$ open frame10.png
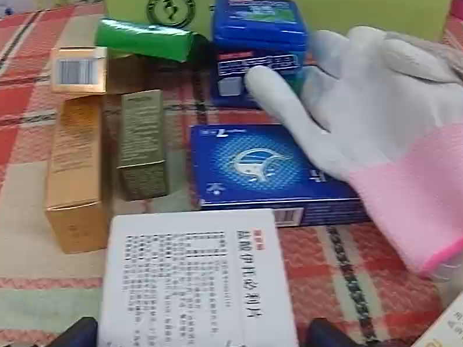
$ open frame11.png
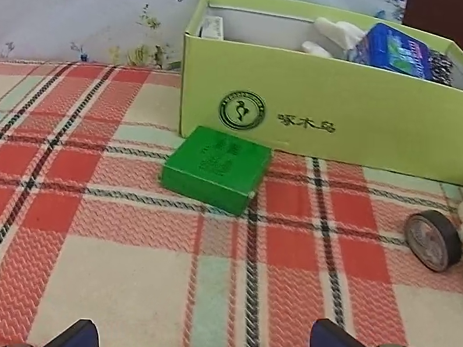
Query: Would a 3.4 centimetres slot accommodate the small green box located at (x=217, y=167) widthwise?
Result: no
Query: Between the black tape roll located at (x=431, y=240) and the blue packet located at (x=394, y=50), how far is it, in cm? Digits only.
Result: 14.6
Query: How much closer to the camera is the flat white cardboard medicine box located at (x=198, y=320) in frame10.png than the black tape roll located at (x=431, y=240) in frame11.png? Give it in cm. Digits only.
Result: 12.9
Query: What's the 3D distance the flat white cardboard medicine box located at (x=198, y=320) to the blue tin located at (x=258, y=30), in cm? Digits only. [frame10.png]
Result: 16.4
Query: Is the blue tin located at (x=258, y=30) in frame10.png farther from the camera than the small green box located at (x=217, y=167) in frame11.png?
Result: no
